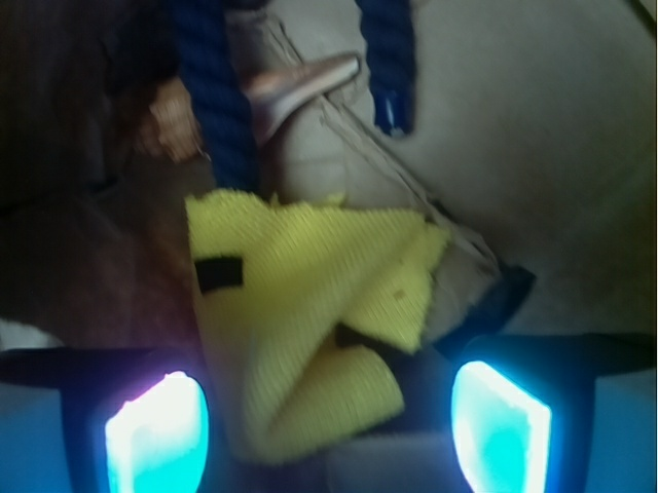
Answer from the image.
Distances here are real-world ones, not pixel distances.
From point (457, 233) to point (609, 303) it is 6.1 centimeters.
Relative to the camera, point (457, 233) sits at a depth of 11.6 centimeters.
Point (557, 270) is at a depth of 11.2 centimeters.
